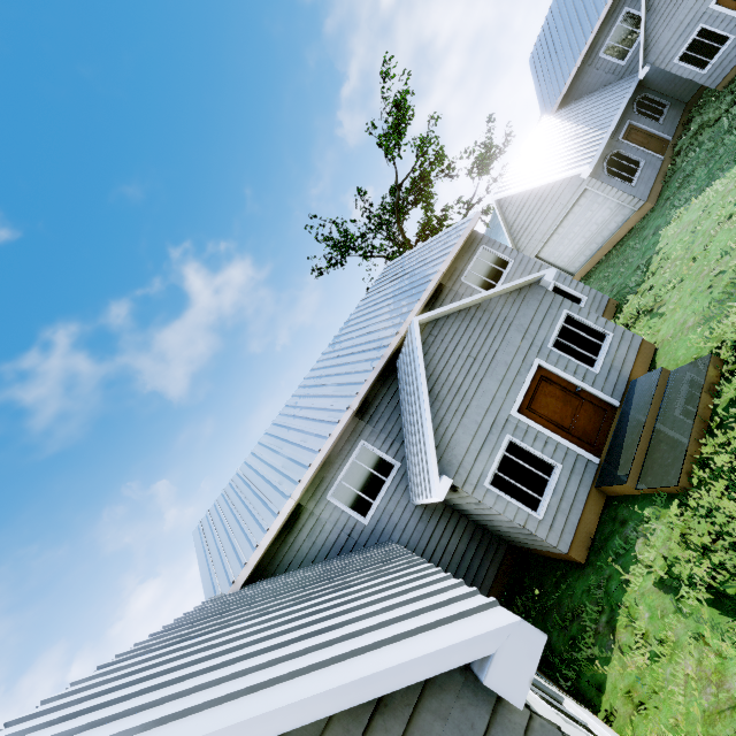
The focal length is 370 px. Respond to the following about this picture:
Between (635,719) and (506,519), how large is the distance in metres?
3.42

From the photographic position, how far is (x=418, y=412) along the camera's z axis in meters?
9.20

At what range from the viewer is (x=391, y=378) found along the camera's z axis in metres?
12.1

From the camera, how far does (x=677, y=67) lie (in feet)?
52.3

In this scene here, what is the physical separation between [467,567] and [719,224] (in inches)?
463

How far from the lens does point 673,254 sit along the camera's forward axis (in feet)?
39.0

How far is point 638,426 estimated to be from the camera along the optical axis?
315 inches

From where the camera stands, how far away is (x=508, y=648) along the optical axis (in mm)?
2605

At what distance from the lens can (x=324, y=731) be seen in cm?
262

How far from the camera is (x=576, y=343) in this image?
31.7ft

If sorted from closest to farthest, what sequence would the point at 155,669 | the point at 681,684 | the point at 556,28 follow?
the point at 155,669 < the point at 681,684 < the point at 556,28

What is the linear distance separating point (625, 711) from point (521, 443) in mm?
4549

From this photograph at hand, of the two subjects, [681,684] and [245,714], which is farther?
[681,684]

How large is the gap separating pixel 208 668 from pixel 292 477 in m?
7.12

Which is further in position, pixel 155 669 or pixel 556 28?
pixel 556 28

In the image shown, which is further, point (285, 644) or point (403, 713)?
point (285, 644)

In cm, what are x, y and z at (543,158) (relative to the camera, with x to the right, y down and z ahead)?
(908, -1086, 1905)

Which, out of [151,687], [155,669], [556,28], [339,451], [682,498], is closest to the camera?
[151,687]

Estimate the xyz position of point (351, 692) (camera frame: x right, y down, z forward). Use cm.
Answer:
(-11, 217, 246)

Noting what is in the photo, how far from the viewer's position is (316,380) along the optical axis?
15555 millimetres

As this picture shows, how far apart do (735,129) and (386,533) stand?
705 inches

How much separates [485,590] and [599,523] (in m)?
3.81

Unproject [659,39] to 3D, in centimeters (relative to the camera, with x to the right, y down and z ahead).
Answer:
(1236, -1392, 1560)
